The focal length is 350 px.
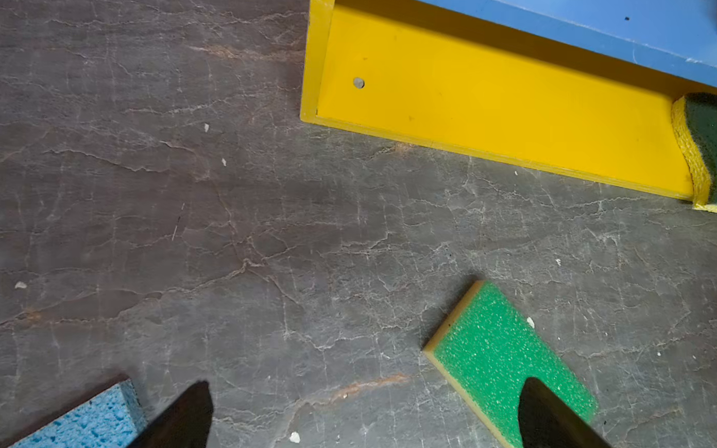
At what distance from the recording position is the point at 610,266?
0.309 metres

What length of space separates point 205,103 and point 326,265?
0.148 m

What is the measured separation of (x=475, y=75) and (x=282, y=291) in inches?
9.53

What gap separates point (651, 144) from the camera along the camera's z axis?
1.101 ft

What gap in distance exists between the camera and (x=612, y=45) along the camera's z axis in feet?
0.567

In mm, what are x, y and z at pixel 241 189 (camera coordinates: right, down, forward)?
(-86, -25, 257)

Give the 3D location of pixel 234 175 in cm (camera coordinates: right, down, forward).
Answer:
(-9.1, -3.4, 25.8)

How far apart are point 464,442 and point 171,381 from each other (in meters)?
0.199

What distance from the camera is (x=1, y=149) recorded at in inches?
9.06

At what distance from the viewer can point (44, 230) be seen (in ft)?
0.741

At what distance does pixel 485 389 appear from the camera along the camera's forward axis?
243 mm

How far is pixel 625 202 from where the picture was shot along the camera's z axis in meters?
0.328

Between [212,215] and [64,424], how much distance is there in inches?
5.15

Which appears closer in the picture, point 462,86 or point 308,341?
point 308,341

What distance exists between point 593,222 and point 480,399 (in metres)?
0.190

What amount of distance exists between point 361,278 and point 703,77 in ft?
0.767

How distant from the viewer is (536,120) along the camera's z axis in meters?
0.313

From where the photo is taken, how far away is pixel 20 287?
217 mm

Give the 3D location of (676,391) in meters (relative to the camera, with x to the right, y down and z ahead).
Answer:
(0.268, 0.131, 0.296)

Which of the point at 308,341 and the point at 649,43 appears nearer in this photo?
the point at 649,43

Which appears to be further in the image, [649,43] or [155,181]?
[155,181]

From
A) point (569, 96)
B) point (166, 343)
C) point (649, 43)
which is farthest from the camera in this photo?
point (569, 96)

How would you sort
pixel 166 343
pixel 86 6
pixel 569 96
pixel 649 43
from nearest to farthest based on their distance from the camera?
pixel 649 43 < pixel 166 343 < pixel 86 6 < pixel 569 96
